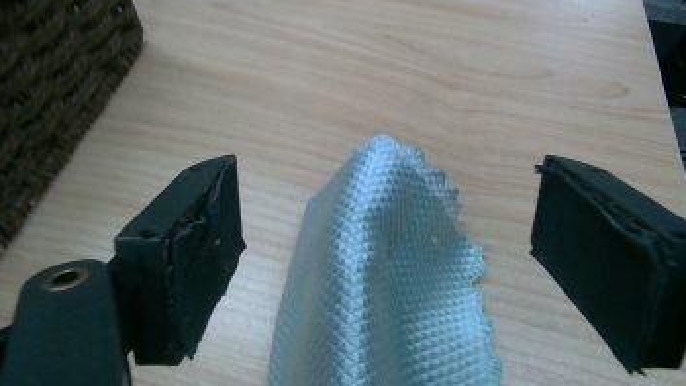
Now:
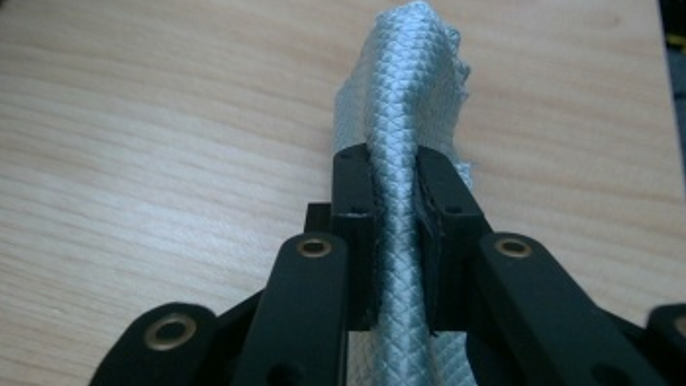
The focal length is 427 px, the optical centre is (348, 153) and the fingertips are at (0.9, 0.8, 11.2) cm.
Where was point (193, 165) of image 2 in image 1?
[272, 218]
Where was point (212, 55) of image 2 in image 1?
[282, 128]
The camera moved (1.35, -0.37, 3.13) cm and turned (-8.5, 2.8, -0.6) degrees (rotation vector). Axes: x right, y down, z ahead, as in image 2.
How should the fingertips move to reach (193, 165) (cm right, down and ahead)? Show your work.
Match in image 1: (272, 218)
Lens distortion: small
Corrected for the turn = (272, 218) rotated by (8.5, -2.8, 0.6) degrees = (251, 154)
Parallax in x = 251 − 193 = 58 px
Pixels from centre = 251 − 348 = -97 px
Depth = (focal length × move right − pixels from centre × move ahead) ÷ parallax = (427 × 1.35 − (-97) × 3.13) ÷ 58 = (576.45 − (-303.61)) ÷ 58 = 880.06 ÷ 58 = 15.2 cm
Right of the camera = (x − centre x) × depth ÷ focal length = (193 − 348) × 15.2 ÷ 427 = -5.5 cm
Down from the camera = (y − centre y) × depth ÷ focal length = (165 − 153) × 15.2 ÷ 427 = 0.4 cm
From the fingertips = (right, down, depth) − fingertips = (-5.5, 0.4, 15.2) − (0.9, 0.8, 11.2) = (-6.4, -0.4, 4.0) cm
Would the fingertips close on that exact spot? no
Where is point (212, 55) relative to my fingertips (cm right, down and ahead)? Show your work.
Match in image 1: (282, 128)
Lens distortion: small
Corrected for the turn = (282, 128) rotated by (8.5, -2.8, 0.6) degrees = (259, 62)
Parallax in x = 259 − 212 = 47 px
Pixels from centre = 259 − 348 = -89 px
Depth = (focal length × move right − pixels from centre × move ahead) ÷ parallax = (427 × 1.35 − (-89) × 3.13) ÷ 47 = (576.45 − (-278.57)) ÷ 47 = 855.02 ÷ 47 = 18.2 cm
Right of the camera = (x − centre x) × depth ÷ focal length = (212 − 348) × 18.2 ÷ 427 = -5.8 cm
Down from the camera = (y − centre y) × depth ÷ focal length = (55 − 153) × 18.2 ÷ 427 = -4.2 cm
From the fingertips = (right, down, depth) − fingertips = (-5.8, -4.2, 18.2) − (0.9, 0.8, 11.2) = (-6.7, -5.0, 7.0) cm
Would the fingertips close on that exact spot? no
